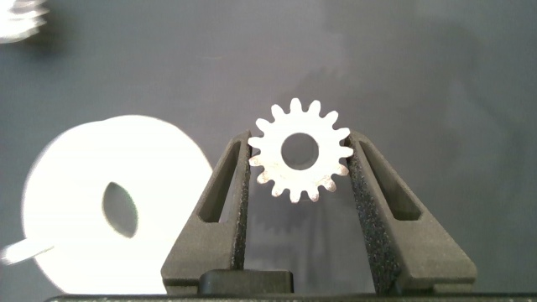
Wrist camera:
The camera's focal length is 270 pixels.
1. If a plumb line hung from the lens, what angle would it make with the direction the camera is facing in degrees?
9°
